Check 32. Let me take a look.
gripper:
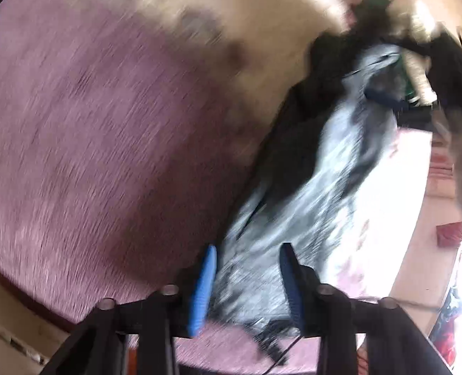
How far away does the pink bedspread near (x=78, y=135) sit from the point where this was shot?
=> Seen from the camera, the pink bedspread near (x=78, y=135) lies at a depth of 15.0 cm.
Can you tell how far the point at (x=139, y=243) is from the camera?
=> As far as I can tell, the point at (x=139, y=243) is 18.5 cm from the camera.
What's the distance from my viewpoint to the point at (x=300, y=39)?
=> The point at (x=300, y=39) lies at roughly 25.8 cm from the camera.
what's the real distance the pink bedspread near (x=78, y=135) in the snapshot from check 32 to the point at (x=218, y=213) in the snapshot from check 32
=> Measured in 3D, the distance from the pink bedspread near (x=78, y=135) in the snapshot from check 32 to the point at (x=218, y=213) in the snapshot from check 32 is 15.5 cm.
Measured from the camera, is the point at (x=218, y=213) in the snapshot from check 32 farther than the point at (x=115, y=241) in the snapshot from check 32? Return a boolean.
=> True
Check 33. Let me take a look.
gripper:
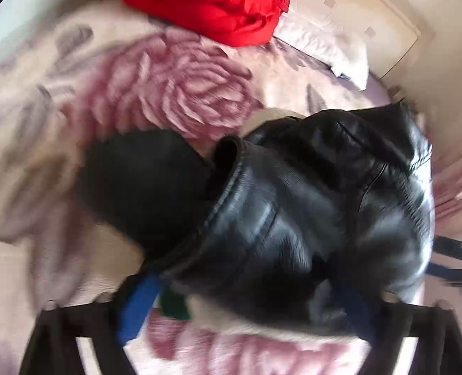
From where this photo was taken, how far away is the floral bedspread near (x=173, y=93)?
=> Seen from the camera, the floral bedspread near (x=173, y=93) lies at a depth of 43.5 cm.
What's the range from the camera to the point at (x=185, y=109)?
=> Relative to the camera, the point at (x=185, y=109) sits at a depth of 42.8 cm.
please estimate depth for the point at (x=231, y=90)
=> The distance between the lens and the point at (x=231, y=90) is 50.1 cm.
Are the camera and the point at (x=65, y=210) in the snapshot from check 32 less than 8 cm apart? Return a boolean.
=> False
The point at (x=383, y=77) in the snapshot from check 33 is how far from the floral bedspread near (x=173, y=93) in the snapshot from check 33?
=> The distance separating the floral bedspread near (x=173, y=93) in the snapshot from check 33 and the point at (x=383, y=77) in the snapshot from check 33 is roughly 136.9 cm.
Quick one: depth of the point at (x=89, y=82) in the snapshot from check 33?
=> The point at (x=89, y=82) in the snapshot from check 33 is at a depth of 37.3 cm.
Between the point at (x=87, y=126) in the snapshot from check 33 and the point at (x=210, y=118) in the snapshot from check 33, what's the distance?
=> distance from the point at (x=87, y=126) in the snapshot from check 33 to the point at (x=210, y=118) in the snapshot from check 33 is roughly 25.7 cm
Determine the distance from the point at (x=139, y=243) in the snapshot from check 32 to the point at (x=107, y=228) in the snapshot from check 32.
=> A straight line from the point at (x=139, y=243) in the snapshot from check 32 to the point at (x=107, y=228) in the snapshot from check 32 would be 3.3 cm long.
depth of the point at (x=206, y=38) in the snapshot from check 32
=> The photo places the point at (x=206, y=38) in the snapshot from check 32 at a depth of 19.4 cm.
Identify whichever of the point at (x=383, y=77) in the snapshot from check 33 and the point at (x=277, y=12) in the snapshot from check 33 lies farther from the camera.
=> Between the point at (x=383, y=77) in the snapshot from check 33 and the point at (x=277, y=12) in the snapshot from check 33, the greater distance from the camera belongs to the point at (x=383, y=77) in the snapshot from check 33.
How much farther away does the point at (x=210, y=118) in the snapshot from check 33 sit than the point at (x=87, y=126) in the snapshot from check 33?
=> Along the depth axis, the point at (x=210, y=118) in the snapshot from check 33 lies beyond the point at (x=87, y=126) in the snapshot from check 33 by 10.5 cm.
